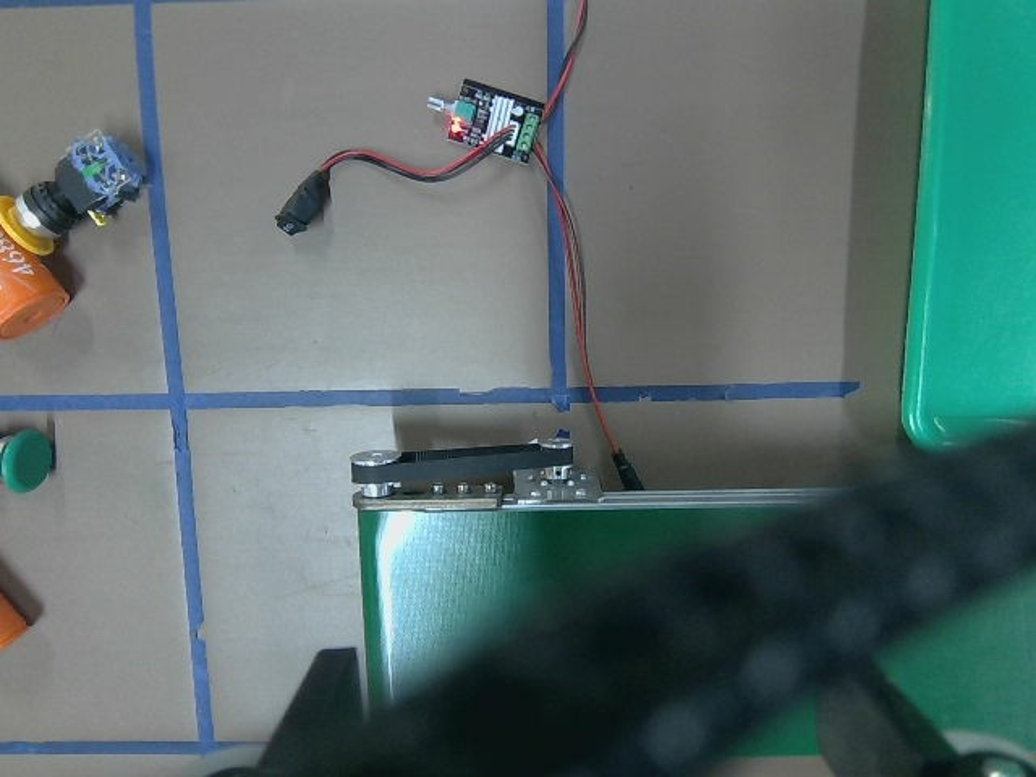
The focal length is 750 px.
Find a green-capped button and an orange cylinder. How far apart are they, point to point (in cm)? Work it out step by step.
Green-capped button: pixel (26, 457), depth ≈ 45.6 cm
Orange cylinder: pixel (12, 624), depth ≈ 48.1 cm
Gap across the image ≈ 11.3 cm
Depth gap = 48.1 − 45.6 = 2.5 cm
Straight-line distance = √(gap across the image² + depth gap²) = √(11.3² + 2.5²) = 11.6 cm
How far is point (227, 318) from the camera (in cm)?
46.3
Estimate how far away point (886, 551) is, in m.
0.142
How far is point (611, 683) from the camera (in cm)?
12.1
